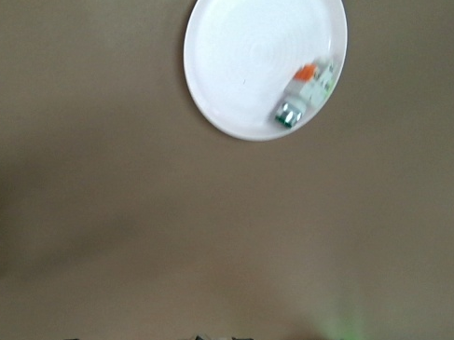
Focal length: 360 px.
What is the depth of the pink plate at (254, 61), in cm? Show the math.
Real size ≈ 18.3 cm
Edge pixels: (184, 68), (342, 68)
Size in the image = 342 - 184 = 158 px
Distance = focal length * real size / size in the image = 360 * 18.3 / 158 = 41.7 cm
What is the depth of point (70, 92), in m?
0.383
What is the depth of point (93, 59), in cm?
37.4
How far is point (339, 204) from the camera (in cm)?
50.5
